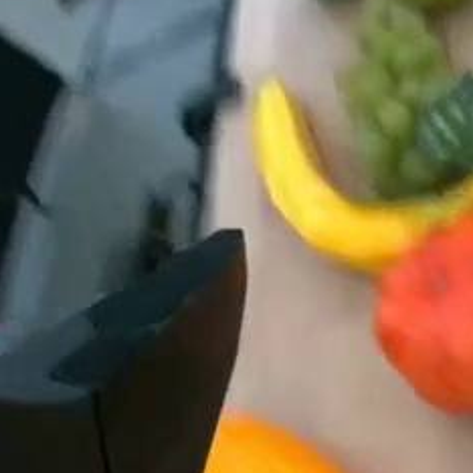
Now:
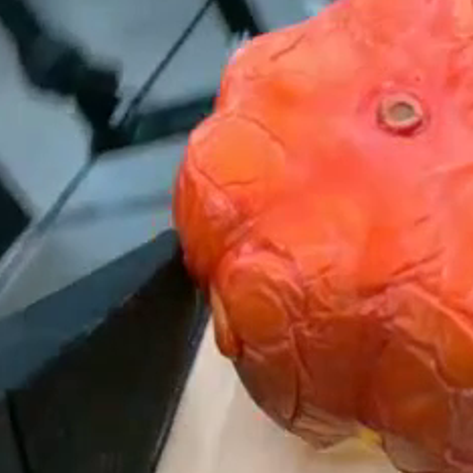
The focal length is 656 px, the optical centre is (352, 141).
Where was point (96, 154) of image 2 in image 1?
[67, 0]
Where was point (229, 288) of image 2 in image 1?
moved
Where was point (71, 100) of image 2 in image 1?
out of view
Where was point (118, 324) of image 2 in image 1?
on the gripper
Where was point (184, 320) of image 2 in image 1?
on the gripper
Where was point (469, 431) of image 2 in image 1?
moved
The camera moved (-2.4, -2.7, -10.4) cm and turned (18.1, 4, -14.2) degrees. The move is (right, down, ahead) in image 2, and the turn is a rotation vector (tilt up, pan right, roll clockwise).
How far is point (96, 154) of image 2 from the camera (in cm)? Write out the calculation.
In image 1: (67, 0)
Lens distortion: small
Without the rotation = (67, 0) rotated by (-18.1, -4, 14.2) degrees = (40, 135)
Shift in x = 40 − 96 = -56 px
Pixels from centre = 40 − 352 = -312 px
Depth = (focal length × move right − pixels from centre × move ahead) / shift = (656 × (-2.4) − (-312) × (-10.4)) / (-56) = (-1574.4 − 3244.8) / (-56) = -4819.2 / (-56) = 86.1 cm
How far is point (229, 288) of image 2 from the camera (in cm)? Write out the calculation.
In image 1: it moved, so can't triangulate
Depth ≈ 8.4 cm
